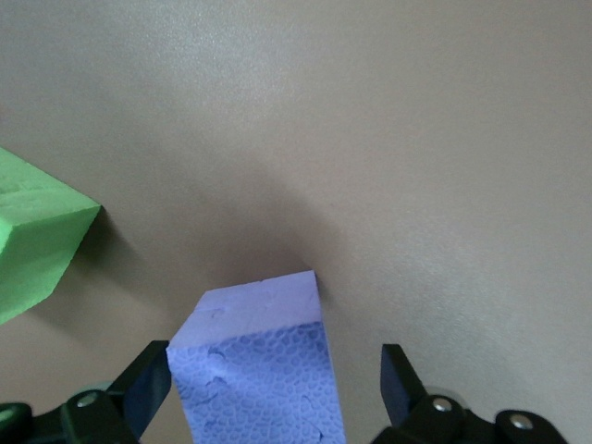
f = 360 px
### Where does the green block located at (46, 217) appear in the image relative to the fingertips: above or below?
above

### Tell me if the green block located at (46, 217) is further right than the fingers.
no

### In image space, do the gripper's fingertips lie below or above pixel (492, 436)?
above

